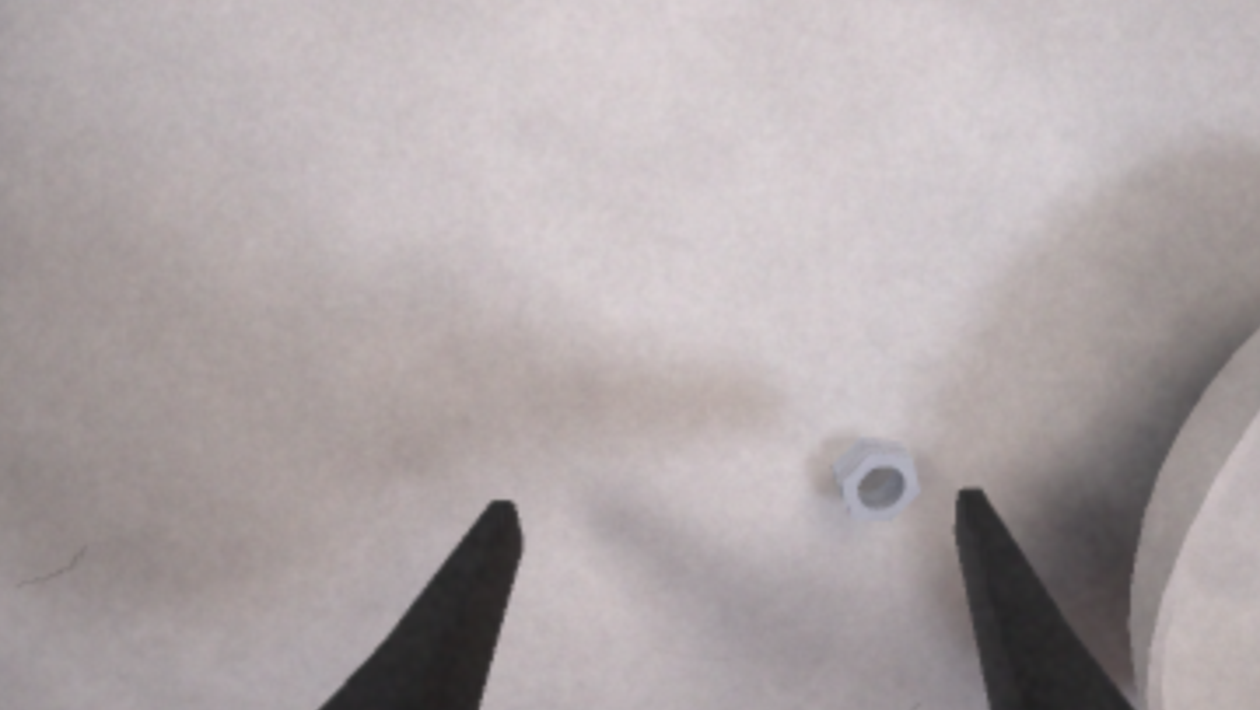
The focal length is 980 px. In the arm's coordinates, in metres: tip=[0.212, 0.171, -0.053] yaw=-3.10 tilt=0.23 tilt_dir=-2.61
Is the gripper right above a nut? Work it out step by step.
Nut: pixel (883, 494)
Where the gripper would land: (711, 447)
Offset right in the picture ~ 0.029 m
Offset up in the picture ~ -0.013 m
Picture right, in the arm's axes = (cos(yaw), sin(yaw)) = (cos(-3.10), sin(-3.10)) = (-0.999, -0.042)
Picture up, in the arm's axes = (-sin(yaw), cos(yaw)) = (0.042, -0.999)
Move = offset right * picture right + offset up * picture up = 0.029 * (-0.999, -0.042) + (-0.013) * (0.042, -0.999) = (-0.030, 0.012) m
Target = tip + move = (0.212, 0.171) + (-0.030, 0.012) = (0.182, 0.183) m
Distance to move = sqrt((-0.030)**2 + 0.012**2) = 0.032 m
Lined up (within 0.02 m)? 0.032 >= 0.02, so no
